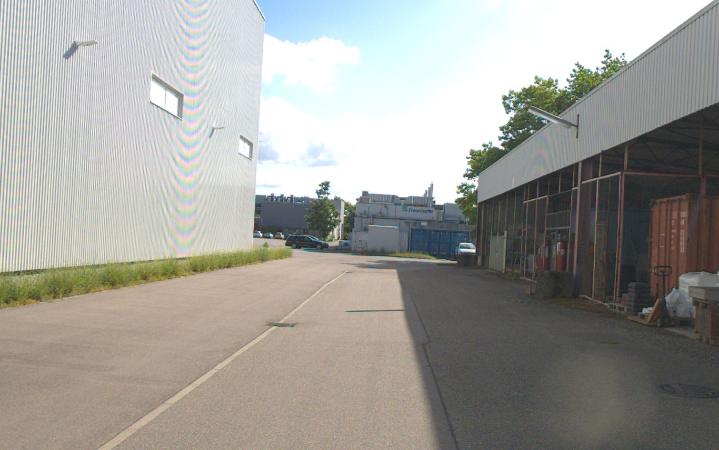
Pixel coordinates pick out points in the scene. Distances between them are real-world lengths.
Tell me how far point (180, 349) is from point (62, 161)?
39.7ft

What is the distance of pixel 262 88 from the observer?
49773mm

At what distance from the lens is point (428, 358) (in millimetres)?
9974

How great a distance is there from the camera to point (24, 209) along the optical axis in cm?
1870

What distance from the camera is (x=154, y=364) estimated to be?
907 centimetres

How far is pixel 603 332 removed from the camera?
13676 mm

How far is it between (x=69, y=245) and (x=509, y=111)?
43.3m

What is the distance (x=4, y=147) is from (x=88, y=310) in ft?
19.5

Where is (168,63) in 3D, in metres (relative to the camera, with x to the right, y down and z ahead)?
(-7.26, -5.84, 29.57)

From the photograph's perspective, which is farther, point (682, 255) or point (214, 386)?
point (682, 255)

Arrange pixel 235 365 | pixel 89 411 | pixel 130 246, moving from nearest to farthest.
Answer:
pixel 89 411, pixel 235 365, pixel 130 246

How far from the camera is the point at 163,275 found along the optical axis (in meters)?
21.6

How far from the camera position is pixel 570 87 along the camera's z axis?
55.9 meters

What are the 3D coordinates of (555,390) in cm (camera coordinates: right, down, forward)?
(205, 165, 796)

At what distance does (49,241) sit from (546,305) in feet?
42.3

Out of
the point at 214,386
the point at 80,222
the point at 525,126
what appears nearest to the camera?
the point at 214,386

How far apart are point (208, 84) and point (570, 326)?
25.5 meters

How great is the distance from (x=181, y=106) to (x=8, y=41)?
1443cm

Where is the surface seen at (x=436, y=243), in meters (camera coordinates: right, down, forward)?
(7.81, 1.82, 77.50)

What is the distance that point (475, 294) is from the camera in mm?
22939

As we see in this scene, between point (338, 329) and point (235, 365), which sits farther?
point (338, 329)

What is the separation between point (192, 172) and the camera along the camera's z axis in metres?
33.9

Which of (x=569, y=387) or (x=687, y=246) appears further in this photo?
(x=687, y=246)
